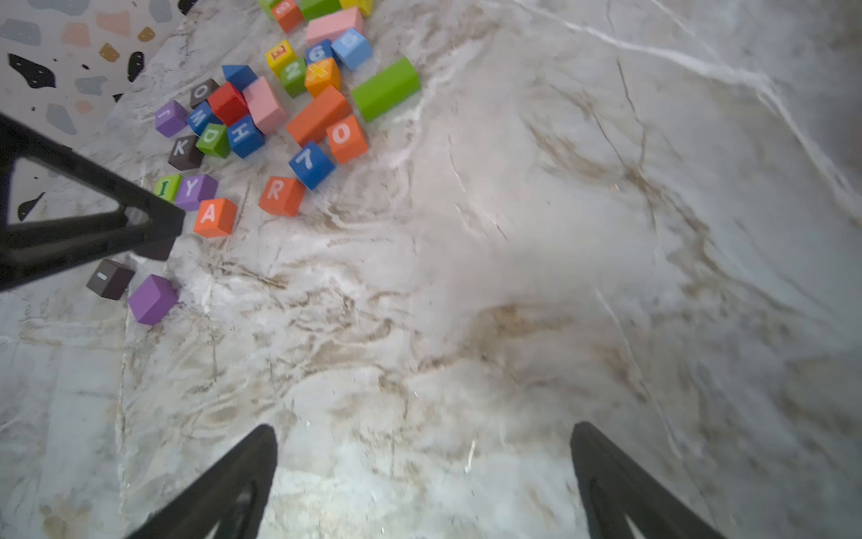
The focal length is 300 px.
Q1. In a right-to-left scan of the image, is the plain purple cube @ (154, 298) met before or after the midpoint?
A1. After.

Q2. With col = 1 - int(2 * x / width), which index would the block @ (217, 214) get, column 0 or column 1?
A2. Column 1.

